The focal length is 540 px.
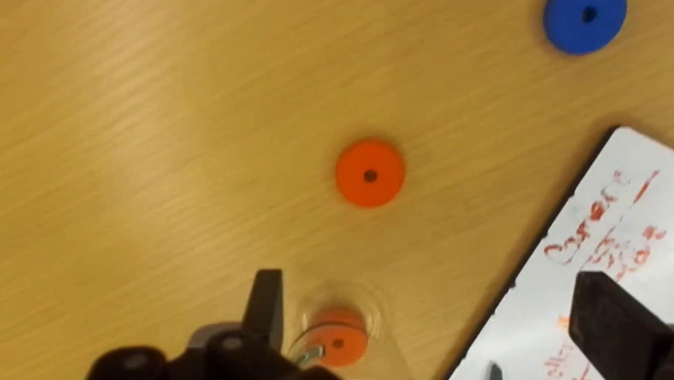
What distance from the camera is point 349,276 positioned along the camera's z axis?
32.5cm

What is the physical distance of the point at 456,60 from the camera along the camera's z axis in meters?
0.284

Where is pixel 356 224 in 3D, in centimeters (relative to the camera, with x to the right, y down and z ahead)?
(1.1, 2.0, 31.3)

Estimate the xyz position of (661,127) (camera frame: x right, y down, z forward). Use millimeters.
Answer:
(176, -34, 299)

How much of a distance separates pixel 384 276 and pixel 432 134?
0.296 feet

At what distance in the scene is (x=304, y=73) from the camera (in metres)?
0.283

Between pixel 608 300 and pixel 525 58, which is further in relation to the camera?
pixel 525 58

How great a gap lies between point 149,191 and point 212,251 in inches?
1.97

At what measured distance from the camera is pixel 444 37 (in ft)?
0.917

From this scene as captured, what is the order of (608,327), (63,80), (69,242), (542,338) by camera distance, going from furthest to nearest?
(542,338)
(69,242)
(63,80)
(608,327)

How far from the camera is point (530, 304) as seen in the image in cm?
32.8

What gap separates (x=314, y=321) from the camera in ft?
1.017

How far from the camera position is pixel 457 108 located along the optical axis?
11.49 inches

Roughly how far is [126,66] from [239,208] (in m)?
0.095

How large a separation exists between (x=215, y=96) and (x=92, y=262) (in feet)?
0.414

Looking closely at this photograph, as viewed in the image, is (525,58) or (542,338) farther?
(542,338)

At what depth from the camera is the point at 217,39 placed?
0.276 m

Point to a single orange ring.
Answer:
[354, 344]
